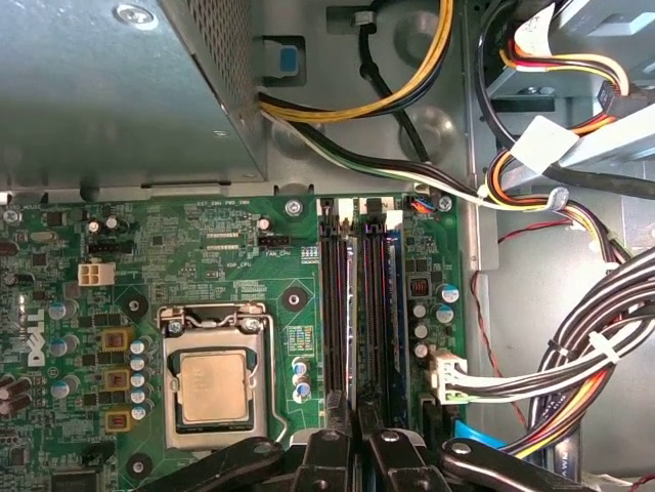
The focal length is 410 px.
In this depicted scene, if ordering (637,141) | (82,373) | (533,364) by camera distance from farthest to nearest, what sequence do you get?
(533,364)
(82,373)
(637,141)

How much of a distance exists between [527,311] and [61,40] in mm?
219

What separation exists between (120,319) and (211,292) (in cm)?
4.4

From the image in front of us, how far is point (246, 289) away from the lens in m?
0.19

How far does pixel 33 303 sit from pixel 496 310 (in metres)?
0.23

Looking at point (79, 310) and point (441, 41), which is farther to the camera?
point (79, 310)

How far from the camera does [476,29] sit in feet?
0.67

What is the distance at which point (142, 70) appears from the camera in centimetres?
8.5

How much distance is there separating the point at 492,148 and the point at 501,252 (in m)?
0.05

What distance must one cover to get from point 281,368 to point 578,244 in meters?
0.17

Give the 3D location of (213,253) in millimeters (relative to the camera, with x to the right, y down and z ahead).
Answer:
(-54, 1, 193)

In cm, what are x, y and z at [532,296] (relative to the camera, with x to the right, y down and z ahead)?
(10.9, 2.4, 21.3)

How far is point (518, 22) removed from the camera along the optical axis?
0.486ft

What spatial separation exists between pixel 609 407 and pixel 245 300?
8.03 inches

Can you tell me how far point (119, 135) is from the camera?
0.413ft

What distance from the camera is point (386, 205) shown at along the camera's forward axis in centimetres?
19.7

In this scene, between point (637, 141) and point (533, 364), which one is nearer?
point (637, 141)

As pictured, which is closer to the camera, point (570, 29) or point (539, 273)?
point (570, 29)

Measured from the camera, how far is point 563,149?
0.397 feet

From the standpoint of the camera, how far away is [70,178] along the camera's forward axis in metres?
0.18

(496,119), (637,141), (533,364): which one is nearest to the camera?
(637,141)

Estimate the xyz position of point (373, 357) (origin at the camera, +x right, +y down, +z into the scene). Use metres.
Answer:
(0.022, 0.048, 0.186)

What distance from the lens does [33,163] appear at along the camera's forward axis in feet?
0.51
